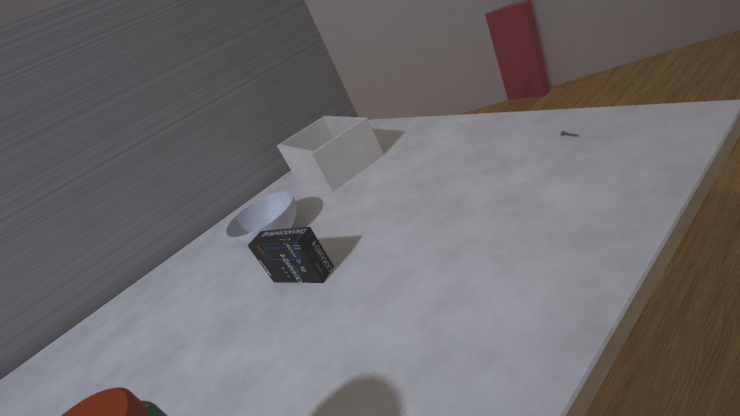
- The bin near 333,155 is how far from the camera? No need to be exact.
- ~707 mm.
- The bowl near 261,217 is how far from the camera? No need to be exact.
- ~704 mm.
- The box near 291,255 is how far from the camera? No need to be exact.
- ~493 mm.
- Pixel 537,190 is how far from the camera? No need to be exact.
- ~478 mm.
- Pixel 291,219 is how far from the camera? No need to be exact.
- ~634 mm.
